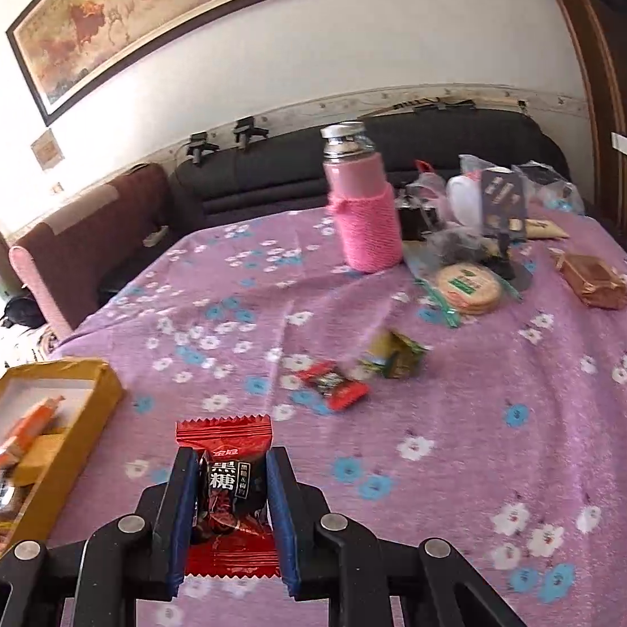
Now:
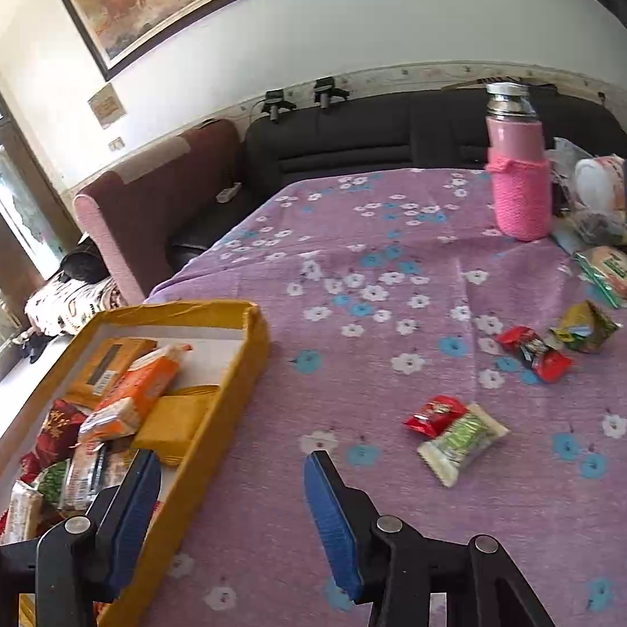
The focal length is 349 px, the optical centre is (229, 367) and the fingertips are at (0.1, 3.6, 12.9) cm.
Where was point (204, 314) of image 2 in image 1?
[77, 369]
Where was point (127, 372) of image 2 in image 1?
[21, 417]
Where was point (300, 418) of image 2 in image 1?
[129, 449]
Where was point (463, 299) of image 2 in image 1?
[278, 342]
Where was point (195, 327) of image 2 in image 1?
[72, 379]
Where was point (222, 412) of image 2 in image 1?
[67, 447]
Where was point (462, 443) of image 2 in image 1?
[227, 468]
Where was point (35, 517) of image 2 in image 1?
out of view
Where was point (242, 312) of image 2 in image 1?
[96, 369]
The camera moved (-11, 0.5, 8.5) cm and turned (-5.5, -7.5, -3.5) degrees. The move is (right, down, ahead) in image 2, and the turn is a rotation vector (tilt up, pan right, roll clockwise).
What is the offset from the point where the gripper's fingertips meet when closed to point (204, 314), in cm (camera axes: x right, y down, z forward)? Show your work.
In image 1: (77, 369)
Lens distortion: too large to triangulate
Depth by eye: about 34.9 cm
Right of the camera = (x - centre x) * depth / focal length = (204 - 229) * 34.9 / 349 = -2.5 cm
Down from the camera = (y - centre y) * depth / focal length = (314 - 367) * 34.9 / 349 = -5.3 cm
From the fingertips = (right, down, depth) - fingertips = (-2.5, -5.3, 34.9) - (0.1, 3.6, 12.9) = (-2.6, -8.9, 22.0) cm
If I closed now, would that point be between the fingertips? no
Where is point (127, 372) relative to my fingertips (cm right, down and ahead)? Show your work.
In image 1: (21, 417)
Lens distortion: too large to triangulate
Depth by eye: about 33.0 cm
Right of the camera: about -9.9 cm
Down from the camera: about 0.5 cm
From the fingertips = (right, down, depth) - fingertips = (-9.9, 0.5, 33.0) - (0.1, 3.6, 12.9) = (-10.0, -3.1, 20.1) cm
If I closed now, would that point be between the fingertips? no
